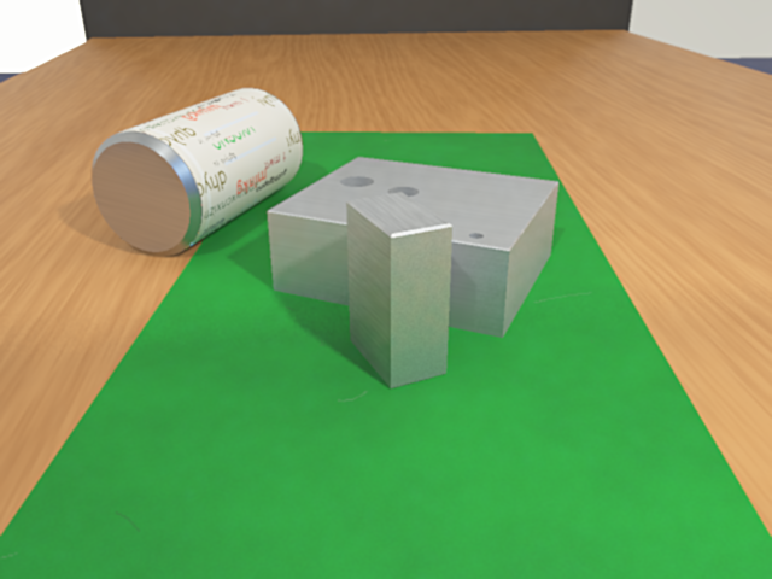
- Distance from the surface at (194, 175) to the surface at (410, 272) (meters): 0.152
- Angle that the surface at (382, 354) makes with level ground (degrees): 90
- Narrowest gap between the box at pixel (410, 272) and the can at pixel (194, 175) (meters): 0.109
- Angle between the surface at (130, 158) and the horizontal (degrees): 90
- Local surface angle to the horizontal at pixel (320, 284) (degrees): 90
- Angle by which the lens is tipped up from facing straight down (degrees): 63
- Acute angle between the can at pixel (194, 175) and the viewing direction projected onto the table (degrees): 20
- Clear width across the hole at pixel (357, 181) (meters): 0.017
